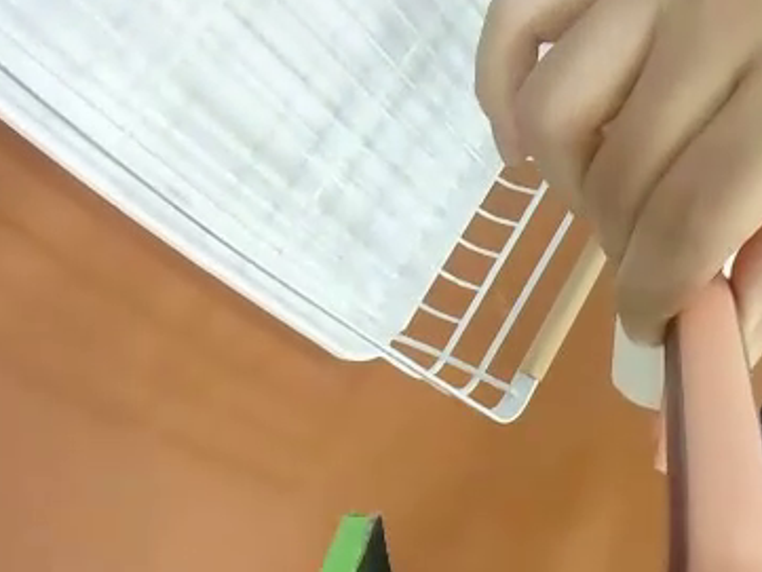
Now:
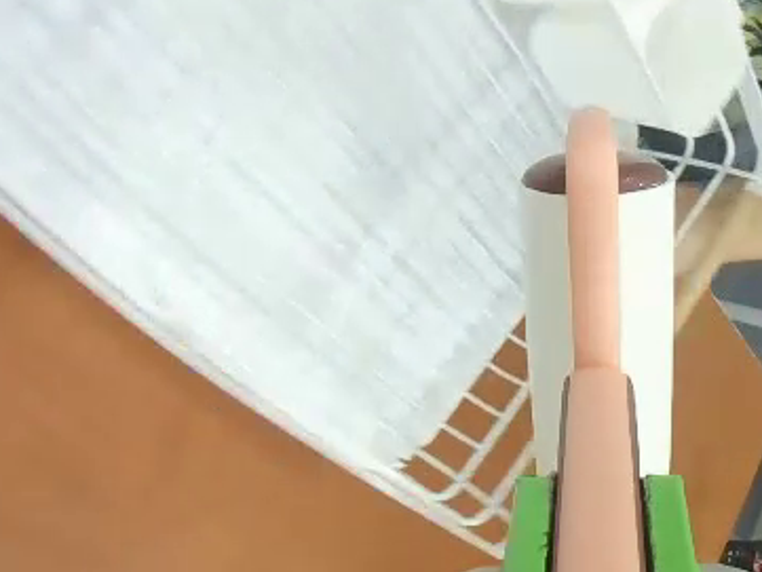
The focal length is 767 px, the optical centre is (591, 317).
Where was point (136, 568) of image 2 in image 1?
[152, 489]
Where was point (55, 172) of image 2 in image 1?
[99, 80]
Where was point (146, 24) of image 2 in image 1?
out of view
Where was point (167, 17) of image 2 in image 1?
out of view
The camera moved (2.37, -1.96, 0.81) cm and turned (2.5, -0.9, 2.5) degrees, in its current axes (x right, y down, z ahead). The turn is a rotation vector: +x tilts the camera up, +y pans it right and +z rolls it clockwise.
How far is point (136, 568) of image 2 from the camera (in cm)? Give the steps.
Same point in image 1: (152, 489)
Lens distortion: too large to triangulate
Estimated depth: about 37.3 cm
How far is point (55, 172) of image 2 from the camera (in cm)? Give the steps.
Same point in image 1: (99, 80)
Lens distortion: too large to triangulate
Estimated depth: about 30.2 cm
